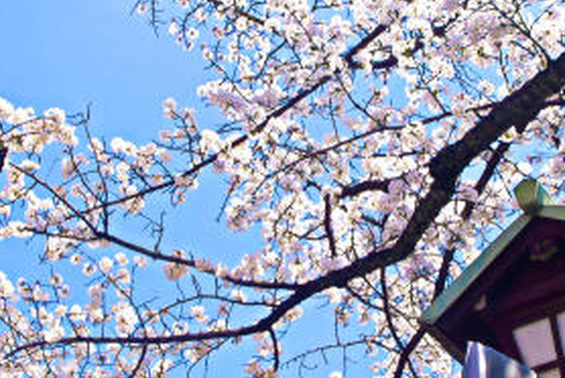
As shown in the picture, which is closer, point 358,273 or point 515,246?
point 515,246

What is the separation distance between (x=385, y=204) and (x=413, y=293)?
2.65ft

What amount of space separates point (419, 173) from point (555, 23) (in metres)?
1.12

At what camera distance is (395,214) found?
5030mm

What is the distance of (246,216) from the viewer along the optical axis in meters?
5.44

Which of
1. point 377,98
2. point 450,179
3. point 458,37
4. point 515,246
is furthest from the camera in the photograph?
point 377,98

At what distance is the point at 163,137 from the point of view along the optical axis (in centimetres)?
547

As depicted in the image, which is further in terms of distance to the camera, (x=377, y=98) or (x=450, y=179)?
(x=377, y=98)

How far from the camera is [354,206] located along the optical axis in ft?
17.7

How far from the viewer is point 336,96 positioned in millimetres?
5217

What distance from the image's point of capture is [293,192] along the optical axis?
553cm

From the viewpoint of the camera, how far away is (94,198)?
455 centimetres

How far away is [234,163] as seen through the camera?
520cm

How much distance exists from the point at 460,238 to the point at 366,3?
5.87ft

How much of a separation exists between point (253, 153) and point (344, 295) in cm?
109

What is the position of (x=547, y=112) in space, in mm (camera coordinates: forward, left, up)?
(5061, -1590, 457)

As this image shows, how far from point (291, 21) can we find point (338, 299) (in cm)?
180

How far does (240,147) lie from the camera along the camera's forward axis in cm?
495

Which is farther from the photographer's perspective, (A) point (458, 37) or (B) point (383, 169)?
(B) point (383, 169)

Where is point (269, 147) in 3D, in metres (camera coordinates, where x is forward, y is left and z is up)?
(5.28, 0.08, 0.26)

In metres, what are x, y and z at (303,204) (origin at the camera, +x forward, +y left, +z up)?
(5.78, -0.15, -0.10)

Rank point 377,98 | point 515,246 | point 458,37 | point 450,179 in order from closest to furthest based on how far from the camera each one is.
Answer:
1. point 515,246
2. point 450,179
3. point 458,37
4. point 377,98

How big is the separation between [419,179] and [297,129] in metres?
0.94
